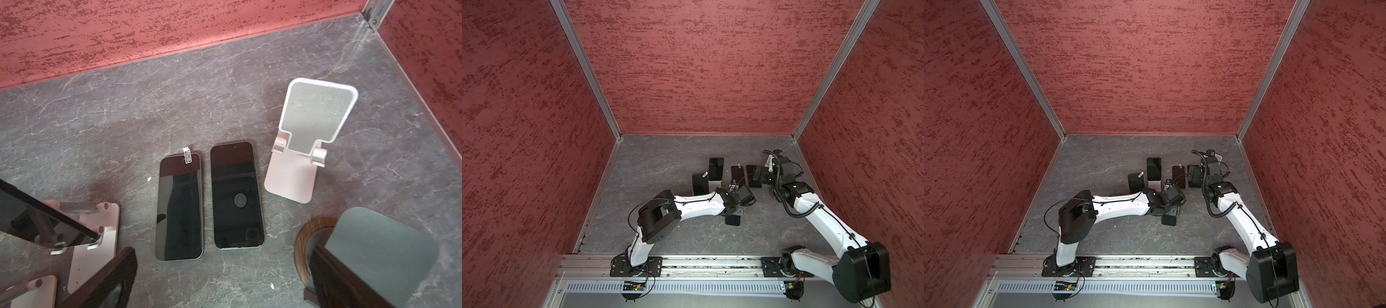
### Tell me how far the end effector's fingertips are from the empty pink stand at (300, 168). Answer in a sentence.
Measured from the fingertips, the empty pink stand at (300, 168) is 212 millimeters away.

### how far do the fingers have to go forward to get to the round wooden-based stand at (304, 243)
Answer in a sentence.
The approach-axis offset between the TCP and the round wooden-based stand at (304, 243) is 95 millimeters.

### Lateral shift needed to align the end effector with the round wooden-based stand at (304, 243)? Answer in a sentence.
The sideways correction needed to align the end effector with the round wooden-based stand at (304, 243) is 109 millimeters right.

